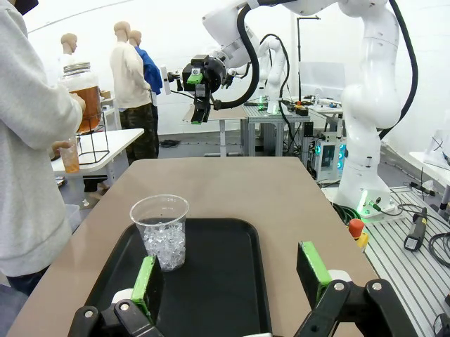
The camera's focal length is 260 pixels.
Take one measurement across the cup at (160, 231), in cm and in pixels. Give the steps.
Physical size ≈ 7.3 cm
Opposite edges: (138, 230), (185, 234)
Size in the image = √((185 − 138)² + (234 − 230)²) = 47 px
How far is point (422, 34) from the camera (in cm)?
176.6
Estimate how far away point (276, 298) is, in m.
0.342
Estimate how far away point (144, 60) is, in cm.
218.7
